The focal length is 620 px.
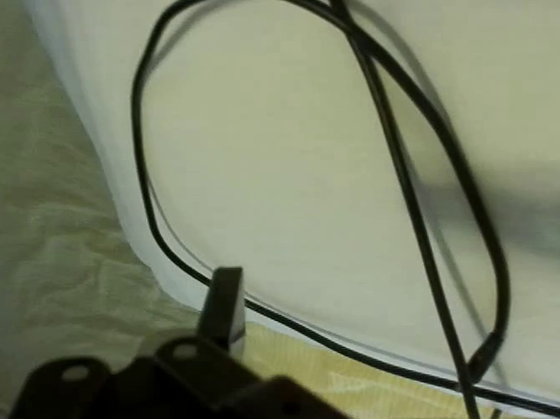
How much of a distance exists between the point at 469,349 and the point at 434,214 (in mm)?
80

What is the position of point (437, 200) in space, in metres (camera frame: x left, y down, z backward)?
(-0.066, -0.004, -0.256)

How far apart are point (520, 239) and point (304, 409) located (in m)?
0.18

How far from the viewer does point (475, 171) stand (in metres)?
0.24

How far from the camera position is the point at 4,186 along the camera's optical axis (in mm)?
897

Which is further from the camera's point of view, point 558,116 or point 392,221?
point 392,221

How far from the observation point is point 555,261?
0.24 metres

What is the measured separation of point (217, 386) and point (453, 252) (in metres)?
0.18

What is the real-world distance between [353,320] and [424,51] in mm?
171

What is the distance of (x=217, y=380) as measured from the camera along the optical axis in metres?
0.11

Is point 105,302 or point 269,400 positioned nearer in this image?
point 269,400

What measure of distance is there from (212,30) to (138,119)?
0.318ft

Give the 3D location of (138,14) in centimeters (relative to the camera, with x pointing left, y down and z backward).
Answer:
(7.2, -10.0, -31.8)

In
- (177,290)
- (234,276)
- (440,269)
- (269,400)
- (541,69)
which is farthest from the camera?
(177,290)

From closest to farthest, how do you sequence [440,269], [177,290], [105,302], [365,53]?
[365,53], [440,269], [177,290], [105,302]

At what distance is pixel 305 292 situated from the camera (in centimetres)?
36.0

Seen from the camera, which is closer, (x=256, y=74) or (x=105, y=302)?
(x=256, y=74)

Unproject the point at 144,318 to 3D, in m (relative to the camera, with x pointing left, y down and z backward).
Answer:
(0.183, 0.148, -0.844)

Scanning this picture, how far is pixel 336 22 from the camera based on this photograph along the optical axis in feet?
0.79

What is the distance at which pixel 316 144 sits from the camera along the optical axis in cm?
28.3

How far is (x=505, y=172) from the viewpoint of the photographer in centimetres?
23.2

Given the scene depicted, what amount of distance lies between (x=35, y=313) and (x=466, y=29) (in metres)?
0.97

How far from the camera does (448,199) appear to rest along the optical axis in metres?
0.25
